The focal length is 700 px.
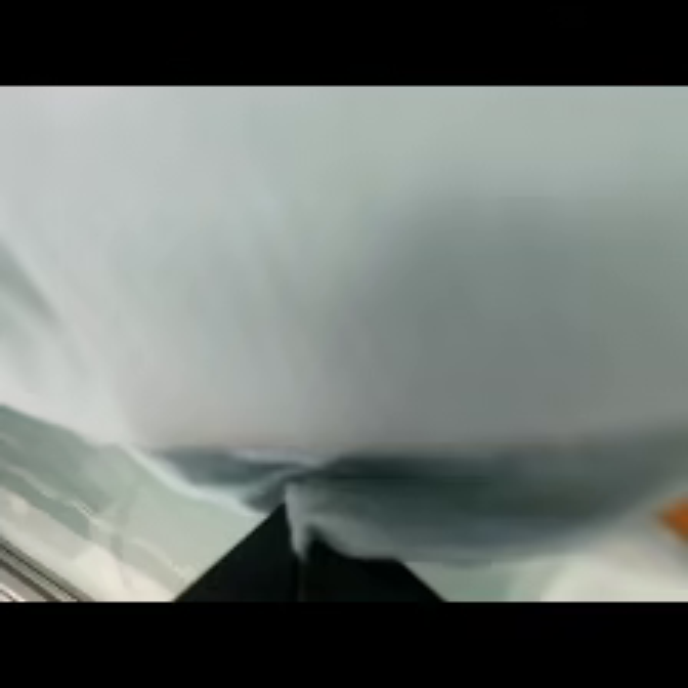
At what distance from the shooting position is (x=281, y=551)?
0.506ft

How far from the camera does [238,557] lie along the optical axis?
0.494 ft

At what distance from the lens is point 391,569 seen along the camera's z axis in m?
0.144

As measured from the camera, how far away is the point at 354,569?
14.4cm

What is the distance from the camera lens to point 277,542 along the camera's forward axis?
15.9 cm
